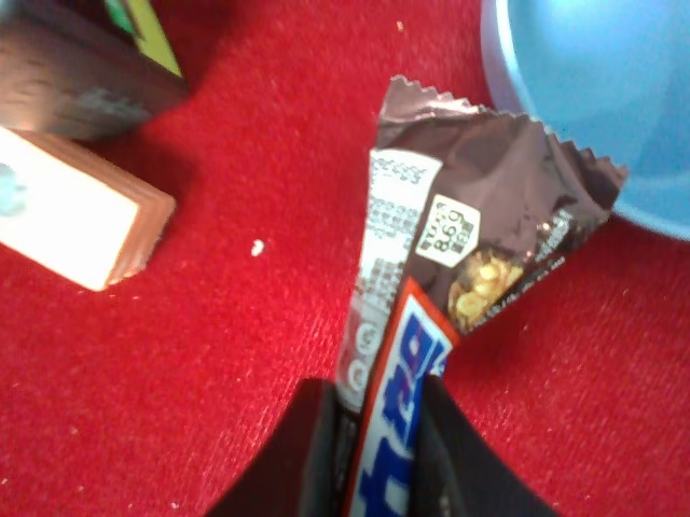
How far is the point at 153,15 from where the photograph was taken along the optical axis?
0.194 m

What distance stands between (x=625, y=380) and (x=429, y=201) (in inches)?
5.90

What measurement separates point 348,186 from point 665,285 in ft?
0.349

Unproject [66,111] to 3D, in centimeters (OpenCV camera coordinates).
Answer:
(-6.7, -3.5, 16.0)

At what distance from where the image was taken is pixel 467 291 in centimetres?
10.0

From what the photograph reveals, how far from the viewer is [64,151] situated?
0.585 ft

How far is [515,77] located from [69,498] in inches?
7.94

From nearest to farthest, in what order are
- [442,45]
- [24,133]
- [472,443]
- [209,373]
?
[472,443] → [24,133] → [442,45] → [209,373]

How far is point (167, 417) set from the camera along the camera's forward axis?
226 mm

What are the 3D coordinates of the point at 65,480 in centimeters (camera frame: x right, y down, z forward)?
(-9.7, 7.9, 23.0)

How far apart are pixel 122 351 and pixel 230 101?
0.090 meters

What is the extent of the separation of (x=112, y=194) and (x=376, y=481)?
11.1 centimetres

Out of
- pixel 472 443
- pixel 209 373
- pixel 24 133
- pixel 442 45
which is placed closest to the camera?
pixel 472 443

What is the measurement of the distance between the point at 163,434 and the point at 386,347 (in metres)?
0.151

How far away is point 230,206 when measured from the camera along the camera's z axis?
0.208 metres

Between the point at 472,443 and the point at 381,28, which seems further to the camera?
the point at 381,28

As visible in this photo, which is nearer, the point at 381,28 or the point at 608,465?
the point at 381,28

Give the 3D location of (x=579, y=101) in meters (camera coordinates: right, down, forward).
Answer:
(0.071, -0.046, 0.199)

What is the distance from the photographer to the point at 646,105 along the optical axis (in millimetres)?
198

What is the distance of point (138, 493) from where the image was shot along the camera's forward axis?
0.230 meters

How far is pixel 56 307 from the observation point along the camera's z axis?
22.0 cm

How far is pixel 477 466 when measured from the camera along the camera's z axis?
7.6 centimetres

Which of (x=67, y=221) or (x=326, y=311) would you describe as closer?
(x=67, y=221)
